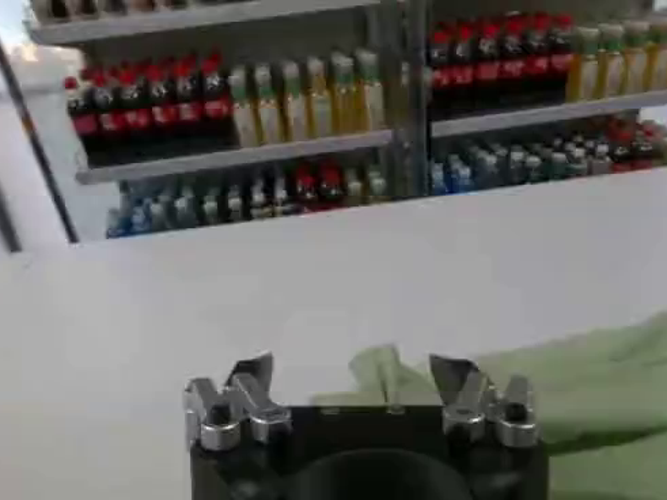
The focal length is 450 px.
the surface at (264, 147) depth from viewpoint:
125.0 cm.
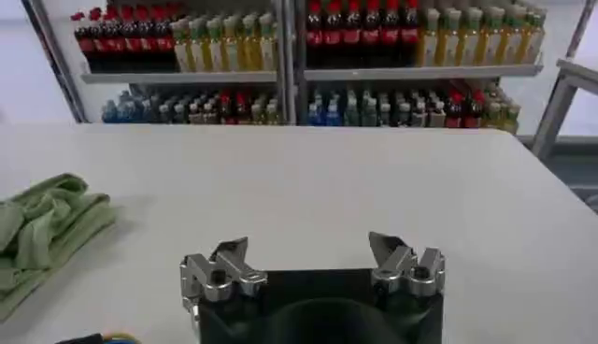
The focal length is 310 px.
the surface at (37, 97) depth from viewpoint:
212.4 cm.
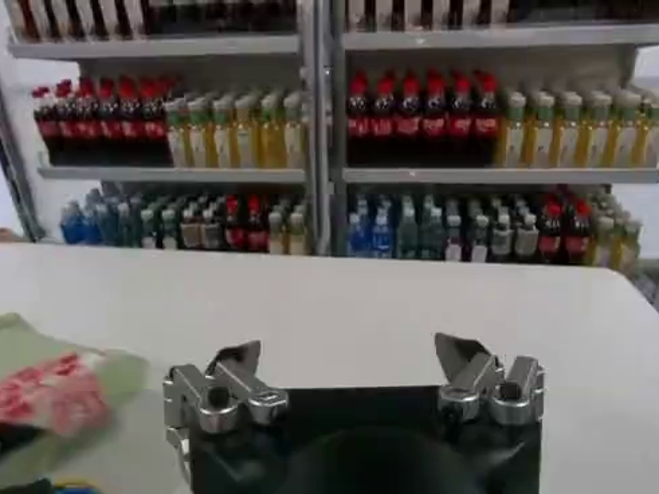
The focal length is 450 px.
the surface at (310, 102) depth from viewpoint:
116.5 cm.
